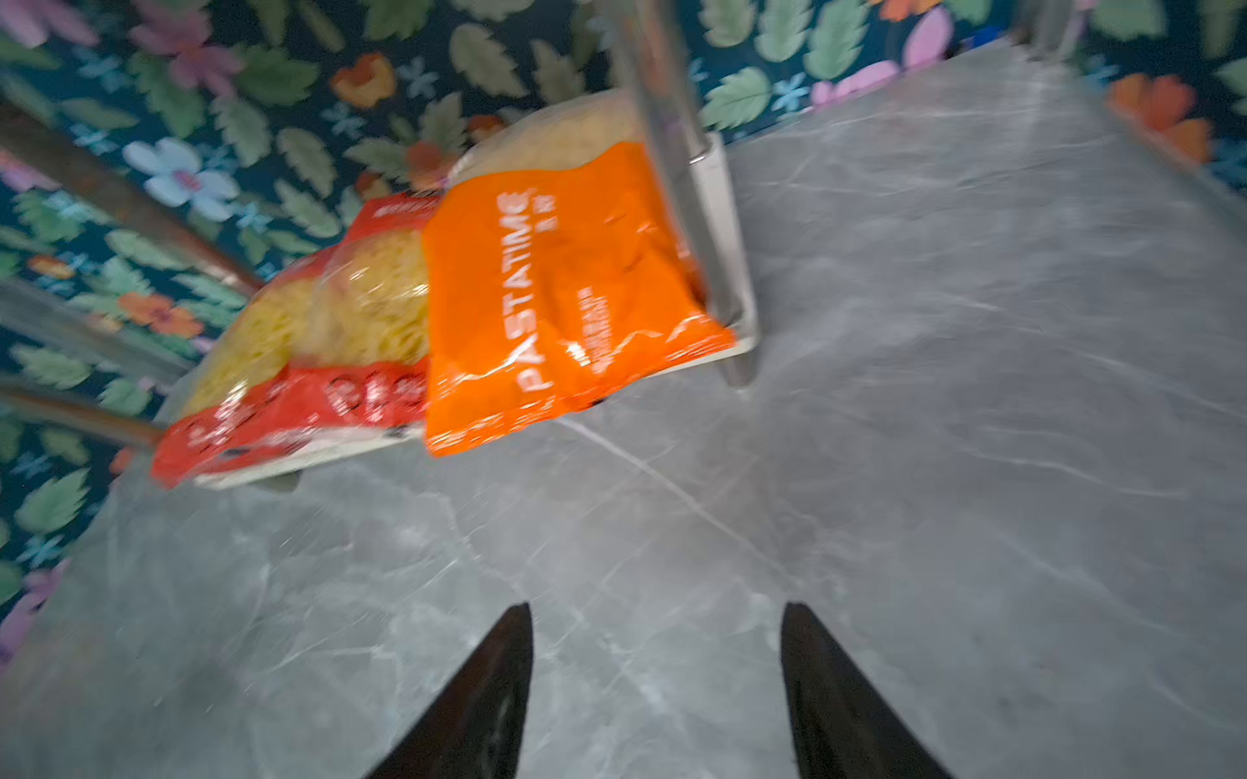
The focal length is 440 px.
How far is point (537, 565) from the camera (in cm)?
29.7
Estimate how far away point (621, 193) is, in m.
0.258
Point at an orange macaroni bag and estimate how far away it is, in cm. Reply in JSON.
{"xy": [565, 309], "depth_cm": 24.3}
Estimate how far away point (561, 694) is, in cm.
25.3
